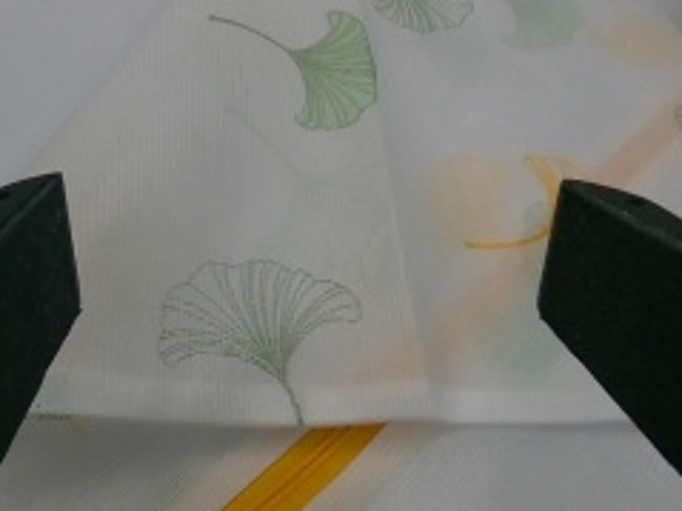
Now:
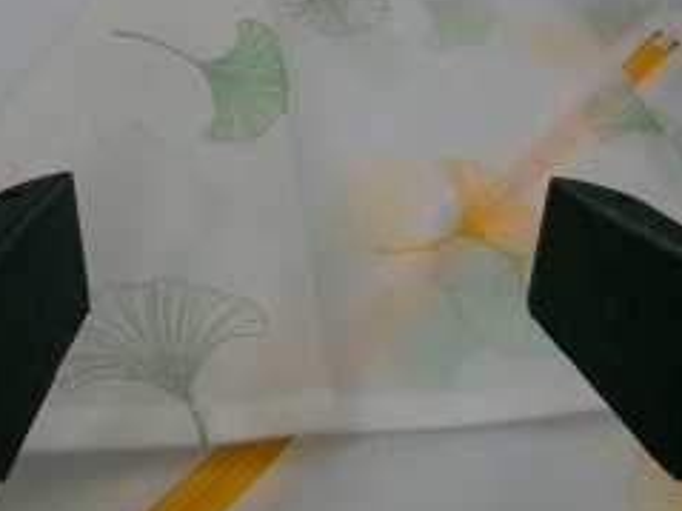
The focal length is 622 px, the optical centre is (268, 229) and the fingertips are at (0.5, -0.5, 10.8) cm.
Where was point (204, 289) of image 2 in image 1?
[298, 273]
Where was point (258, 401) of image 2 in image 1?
[352, 385]
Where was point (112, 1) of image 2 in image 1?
out of view
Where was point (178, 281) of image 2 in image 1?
[272, 263]
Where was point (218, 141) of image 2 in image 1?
[309, 128]
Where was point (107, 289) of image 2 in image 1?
[205, 267]
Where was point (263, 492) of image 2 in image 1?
[356, 477]
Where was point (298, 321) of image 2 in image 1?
[391, 308]
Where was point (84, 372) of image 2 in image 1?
[184, 346]
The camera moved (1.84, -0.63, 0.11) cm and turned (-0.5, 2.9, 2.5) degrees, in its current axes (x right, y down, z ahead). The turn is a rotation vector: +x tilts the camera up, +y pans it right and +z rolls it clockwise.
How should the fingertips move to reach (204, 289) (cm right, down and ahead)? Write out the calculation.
Match in image 1: (298, 273)
Lens distortion: small
Corrected for the turn = (298, 273) rotated by (0.5, -2.9, -2.5) degrees = (268, 267)
Shift in x = 268 - 204 = 64 px
Pixels from centre = 268 - 268 = 0 px
Depth = (focal length × move right - pixels from centre × move ahead) / shift = (622 × 1.84 - 0 × 0.11) / 64 = (1144.48 - 0) / 64 = 1144.48 / 64 = 17.9 cm
Right of the camera = (x - centre x) × depth / focal length = (204 - 268) × 17.9 / 622 = -1.8 cm
Down from the camera = (y - centre y) × depth / focal length = (289 - 229) × 17.9 / 622 = 1.7 cm
Offset = (right, down, depth) - fingertips = (-1.8, 1.7, 17.9) - (0.5, -0.5, 10.8) = (-2.3, 2.2, 7.1) cm
Between the fingers? no
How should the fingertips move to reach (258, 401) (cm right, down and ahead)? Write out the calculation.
Match in image 1: (352, 385)
Lens distortion: small
Corrected for the turn = (352, 385) rotated by (0.5, -2.9, -2.5) degrees = (327, 375)
Shift in x = 327 - 258 = 69 px
Pixels from centre = 327 - 268 = 59 px
Depth = (focal length × move right - pixels from centre × move ahead) / shift = (622 × 1.84 - 59 × 0.11) / 69 = (1144.48 - 6.49) / 69 = 1137.99 / 69 = 16.5 cm
Right of the camera = (x - centre x) × depth / focal length = (258 - 268) × 16.5 / 622 = -0.3 cm
Down from the camera = (y - centre y) × depth / focal length = (401 - 229) × 16.5 / 622 = 4.6 cm
Offset = (right, down, depth) - fingertips = (-0.3, 4.6, 16.5) - (0.5, -0.5, 10.8) = (-0.8, 5.1, 5.7) cm
Between the fingers? no
